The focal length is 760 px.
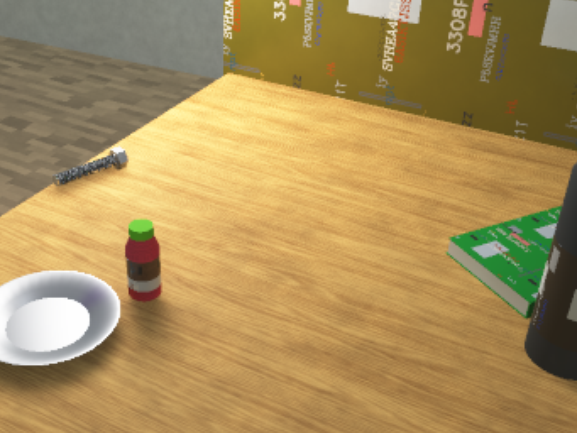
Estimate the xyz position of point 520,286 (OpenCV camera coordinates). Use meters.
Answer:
(0.285, 0.087, 0.968)

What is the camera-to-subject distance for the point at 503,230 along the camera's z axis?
1.075m

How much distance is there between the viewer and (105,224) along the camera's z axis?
1.085m

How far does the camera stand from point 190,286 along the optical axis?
3.190 ft

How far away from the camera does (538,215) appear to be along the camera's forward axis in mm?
1114

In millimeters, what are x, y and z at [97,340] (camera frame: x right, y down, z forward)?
(-218, 142, 851)

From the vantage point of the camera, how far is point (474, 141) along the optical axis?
1.368m

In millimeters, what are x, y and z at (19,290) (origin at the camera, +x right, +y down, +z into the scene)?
(-337, 92, 927)

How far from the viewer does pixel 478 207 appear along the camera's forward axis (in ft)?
3.857

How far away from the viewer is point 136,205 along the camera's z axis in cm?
113.2

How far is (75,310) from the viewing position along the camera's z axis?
0.913 m

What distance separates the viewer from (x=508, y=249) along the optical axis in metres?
1.037
